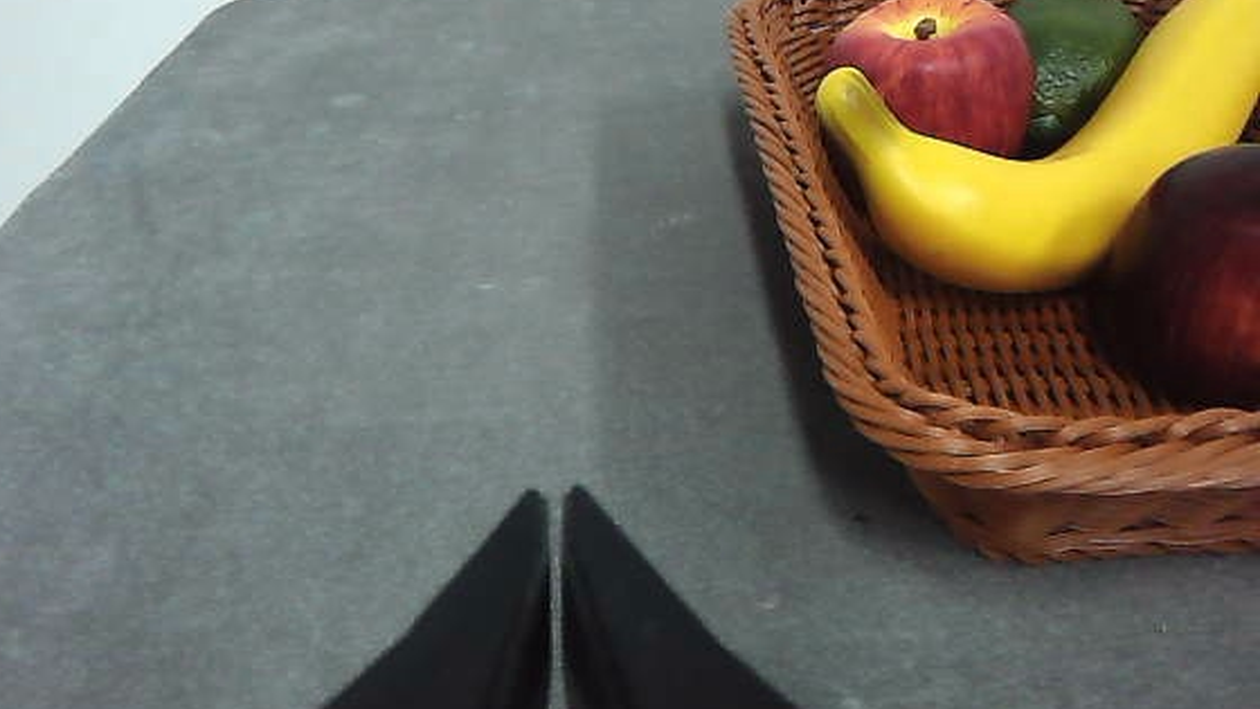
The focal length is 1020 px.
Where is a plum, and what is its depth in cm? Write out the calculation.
Location: (1198, 275)
Edges: (1176, 165), (1176, 397)
Apparent span = 397 - 165 = 232 px
True span ~ 6.2 cm
Depth = focal length * true span / apparent span = 1020 * 6.2 / 232 = 27.3 cm
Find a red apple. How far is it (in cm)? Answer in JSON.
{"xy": [932, 68], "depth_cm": 32.4}
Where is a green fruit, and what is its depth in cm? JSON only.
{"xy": [1069, 50], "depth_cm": 36.1}
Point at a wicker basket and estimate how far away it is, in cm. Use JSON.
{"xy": [878, 338], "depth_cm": 22.8}
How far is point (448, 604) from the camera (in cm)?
9.4
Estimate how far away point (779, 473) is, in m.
0.284
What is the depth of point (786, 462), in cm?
28.7
